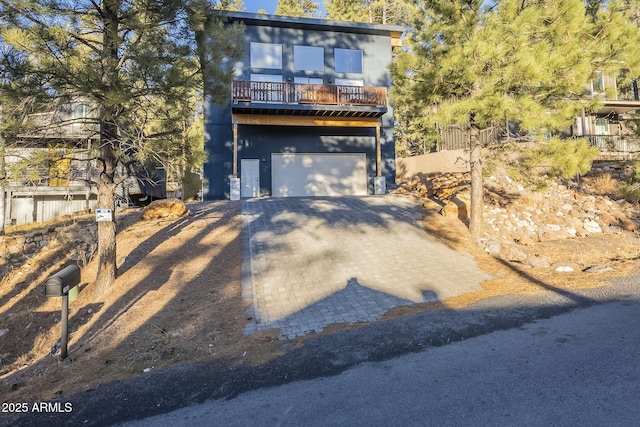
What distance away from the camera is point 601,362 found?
336cm

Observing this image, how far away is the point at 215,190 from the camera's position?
1612cm

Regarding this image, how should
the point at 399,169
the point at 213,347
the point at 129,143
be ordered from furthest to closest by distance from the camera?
1. the point at 399,169
2. the point at 129,143
3. the point at 213,347

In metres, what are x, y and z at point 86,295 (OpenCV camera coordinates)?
(-4.71, 1.66, 6.82)

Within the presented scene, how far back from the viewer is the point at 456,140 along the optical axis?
21.8 m

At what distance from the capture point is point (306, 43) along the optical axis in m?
17.2

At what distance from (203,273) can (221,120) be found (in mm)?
11130

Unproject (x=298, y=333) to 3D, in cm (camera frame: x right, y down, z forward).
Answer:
(-30, 167, 470)

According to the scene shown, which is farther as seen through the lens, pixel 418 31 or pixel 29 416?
pixel 418 31

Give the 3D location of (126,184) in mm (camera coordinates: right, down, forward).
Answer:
(-9207, -1380, 16062)

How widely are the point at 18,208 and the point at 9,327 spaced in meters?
11.2

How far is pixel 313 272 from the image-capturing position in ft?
22.7

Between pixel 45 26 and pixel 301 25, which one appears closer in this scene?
pixel 45 26

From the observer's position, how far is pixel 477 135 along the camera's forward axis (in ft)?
28.9

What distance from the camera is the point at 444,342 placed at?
4.11 m

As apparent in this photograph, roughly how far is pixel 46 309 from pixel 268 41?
14.5 meters

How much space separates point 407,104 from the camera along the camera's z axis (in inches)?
370

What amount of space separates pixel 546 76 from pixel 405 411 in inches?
290

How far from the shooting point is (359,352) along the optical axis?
3977 mm

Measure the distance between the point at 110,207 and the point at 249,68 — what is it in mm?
11845

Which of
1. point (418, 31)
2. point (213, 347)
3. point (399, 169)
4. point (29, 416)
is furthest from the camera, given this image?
point (399, 169)

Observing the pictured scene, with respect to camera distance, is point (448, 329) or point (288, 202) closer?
point (448, 329)

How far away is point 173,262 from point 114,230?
138 cm
